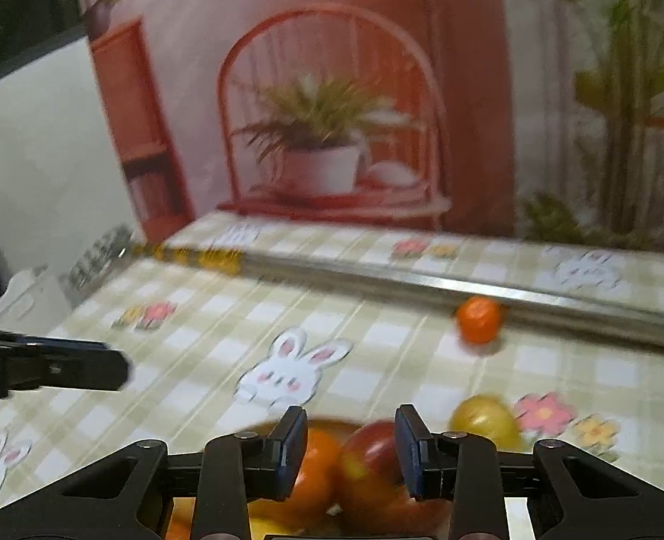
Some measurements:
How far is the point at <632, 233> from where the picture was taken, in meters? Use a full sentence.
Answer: Relative to the camera, the point at <632, 233> sits at a depth of 0.597 m.
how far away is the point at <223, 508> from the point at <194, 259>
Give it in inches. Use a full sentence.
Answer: The distance separating the point at <194, 259> and the point at <223, 508> is roughly 21.2 in.
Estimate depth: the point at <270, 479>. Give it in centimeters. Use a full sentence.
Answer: The depth of the point at <270, 479> is 8.9 cm.
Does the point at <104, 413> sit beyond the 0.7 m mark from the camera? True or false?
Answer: False.
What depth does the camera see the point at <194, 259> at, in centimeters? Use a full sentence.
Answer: The point at <194, 259> sits 57.4 cm from the camera.
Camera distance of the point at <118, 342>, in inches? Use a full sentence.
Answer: The z-distance from the camera to the point at <118, 342> is 18.1 in.
